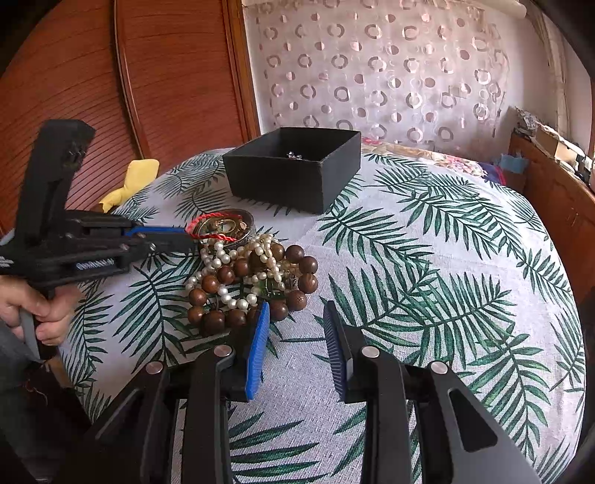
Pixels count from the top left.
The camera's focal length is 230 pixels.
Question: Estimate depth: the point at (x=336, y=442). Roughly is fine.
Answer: Approx. 8 cm.

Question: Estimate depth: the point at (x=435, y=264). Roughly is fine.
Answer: Approx. 16 cm.

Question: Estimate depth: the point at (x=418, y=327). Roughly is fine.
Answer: Approx. 13 cm.

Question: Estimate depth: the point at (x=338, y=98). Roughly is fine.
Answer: Approx. 170 cm.

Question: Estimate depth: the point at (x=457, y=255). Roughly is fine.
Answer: Approx. 16 cm.

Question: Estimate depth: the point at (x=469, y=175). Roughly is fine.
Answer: Approx. 28 cm.

